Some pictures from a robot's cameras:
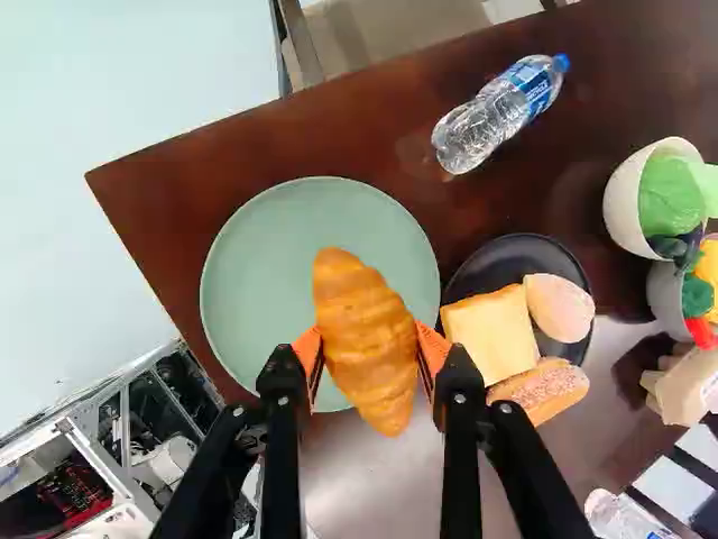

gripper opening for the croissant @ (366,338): 2 in
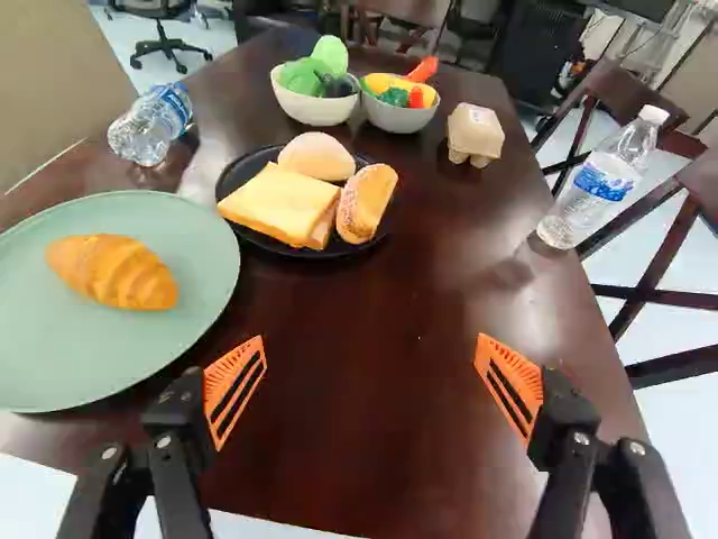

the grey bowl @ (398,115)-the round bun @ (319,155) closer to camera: The round bun
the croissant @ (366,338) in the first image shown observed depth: 6 in
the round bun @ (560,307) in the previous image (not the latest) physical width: 4 in
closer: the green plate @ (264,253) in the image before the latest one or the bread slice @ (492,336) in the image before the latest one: The green plate
